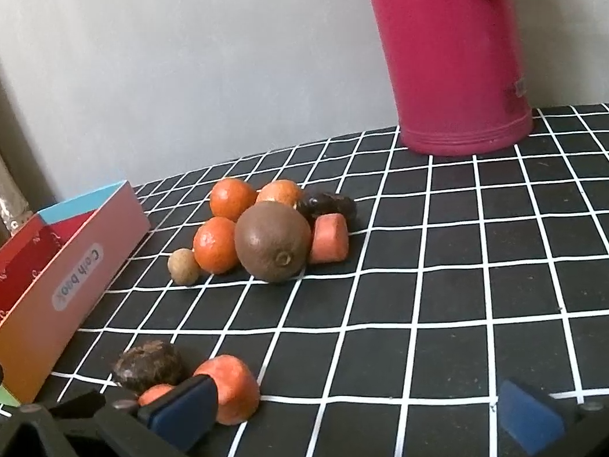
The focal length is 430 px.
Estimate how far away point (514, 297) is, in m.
0.22
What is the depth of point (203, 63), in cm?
47.2
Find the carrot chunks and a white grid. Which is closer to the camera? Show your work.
Carrot chunks: at (231, 386), depth ≈ 19.1 cm
White grid: at (573, 290), depth ≈ 21.4 cm
Comparison: 19.1 < 21.4
Closer: carrot chunks
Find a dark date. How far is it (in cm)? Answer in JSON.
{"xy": [326, 206], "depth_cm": 28.7}
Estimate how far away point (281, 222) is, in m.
0.27
